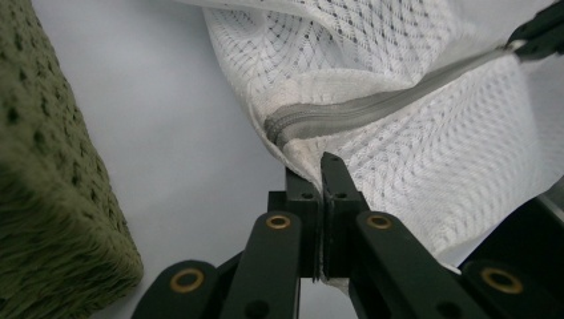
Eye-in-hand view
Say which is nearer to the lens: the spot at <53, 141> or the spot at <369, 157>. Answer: The spot at <53, 141>.
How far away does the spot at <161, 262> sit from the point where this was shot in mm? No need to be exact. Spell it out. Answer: One hundred thirty-three millimetres.
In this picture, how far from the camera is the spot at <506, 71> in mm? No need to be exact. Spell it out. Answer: One hundred seventy-six millimetres.
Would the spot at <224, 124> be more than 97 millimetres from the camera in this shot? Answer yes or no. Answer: Yes.
